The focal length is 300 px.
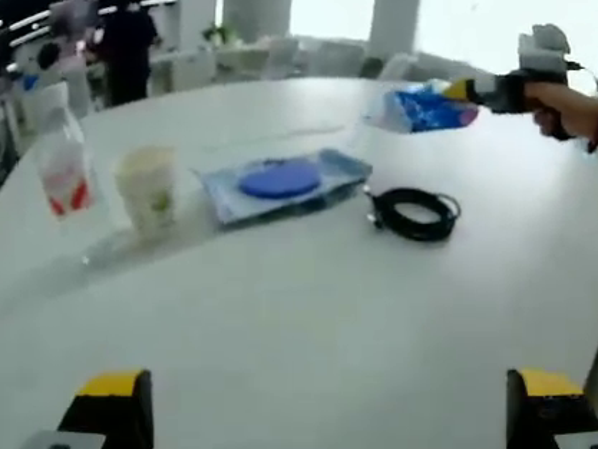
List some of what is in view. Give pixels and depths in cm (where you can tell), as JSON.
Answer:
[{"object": "round white table", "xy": [287, 324], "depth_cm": 21.9}, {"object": "coiled black cable", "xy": [415, 211]}, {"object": "blue tray", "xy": [283, 178], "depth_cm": 38.2}, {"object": "red-labelled bottle", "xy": [66, 155]}, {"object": "blue plastic packet", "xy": [420, 111], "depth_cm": 35.1}, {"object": "paper cup", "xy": [148, 181], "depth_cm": 25.3}]

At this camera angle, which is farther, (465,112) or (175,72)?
(175,72)

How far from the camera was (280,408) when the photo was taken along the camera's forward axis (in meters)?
0.17

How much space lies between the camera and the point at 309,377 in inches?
7.20

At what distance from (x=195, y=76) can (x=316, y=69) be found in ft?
4.03

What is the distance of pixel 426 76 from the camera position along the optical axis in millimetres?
2454

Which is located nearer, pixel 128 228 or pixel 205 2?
pixel 128 228

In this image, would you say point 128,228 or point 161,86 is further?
point 161,86

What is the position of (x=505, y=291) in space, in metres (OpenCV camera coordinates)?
(0.202, 0.064, 0.245)

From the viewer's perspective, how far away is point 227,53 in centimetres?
282.1

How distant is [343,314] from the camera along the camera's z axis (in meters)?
0.23

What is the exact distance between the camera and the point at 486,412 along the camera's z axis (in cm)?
15.1

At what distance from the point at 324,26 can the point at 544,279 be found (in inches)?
163.31

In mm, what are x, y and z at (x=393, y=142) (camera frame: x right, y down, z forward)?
(180, -161, 556)

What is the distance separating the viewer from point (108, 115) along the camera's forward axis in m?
0.75

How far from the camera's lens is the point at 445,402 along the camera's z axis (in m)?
0.16

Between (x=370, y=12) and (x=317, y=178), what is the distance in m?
3.30

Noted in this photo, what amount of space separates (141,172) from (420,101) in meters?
0.34
